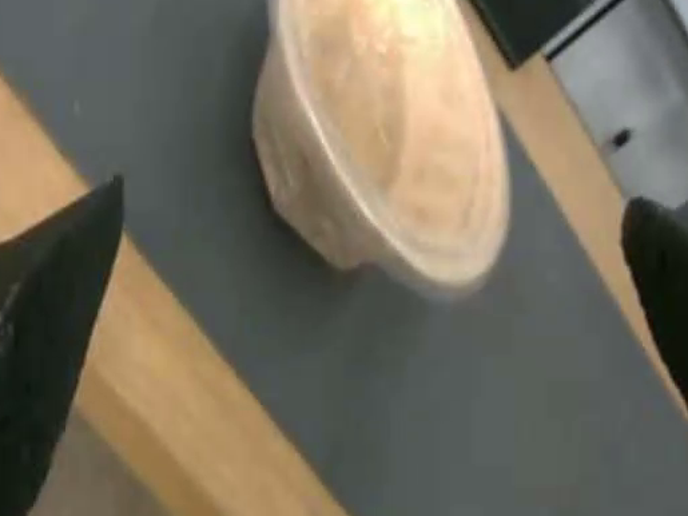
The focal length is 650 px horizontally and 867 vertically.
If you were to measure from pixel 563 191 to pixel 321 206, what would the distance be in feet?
1.464

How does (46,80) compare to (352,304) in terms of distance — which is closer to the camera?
(46,80)

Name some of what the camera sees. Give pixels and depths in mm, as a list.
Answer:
- bowl (377, 72): 349 mm

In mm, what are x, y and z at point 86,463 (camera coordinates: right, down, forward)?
(-400, 239, 997)

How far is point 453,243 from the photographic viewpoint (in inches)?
10.46

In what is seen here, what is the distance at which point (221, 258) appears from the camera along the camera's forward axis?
0.260 meters

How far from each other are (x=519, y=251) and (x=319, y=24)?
0.798 feet

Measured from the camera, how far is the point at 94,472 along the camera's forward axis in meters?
1.001

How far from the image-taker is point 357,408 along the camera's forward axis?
29.0 centimetres

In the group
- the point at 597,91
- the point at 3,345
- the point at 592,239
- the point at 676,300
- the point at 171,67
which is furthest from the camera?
the point at 597,91

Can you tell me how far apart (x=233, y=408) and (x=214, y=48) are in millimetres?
133

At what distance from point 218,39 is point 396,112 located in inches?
3.84

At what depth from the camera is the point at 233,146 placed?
28.9 centimetres

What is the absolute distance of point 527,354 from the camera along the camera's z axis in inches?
17.43

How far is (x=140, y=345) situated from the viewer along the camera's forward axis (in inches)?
8.67

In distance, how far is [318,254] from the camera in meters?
0.307

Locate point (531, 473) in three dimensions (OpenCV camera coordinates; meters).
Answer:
(0.110, 0.095, 0.389)

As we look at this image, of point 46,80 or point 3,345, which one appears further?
point 46,80
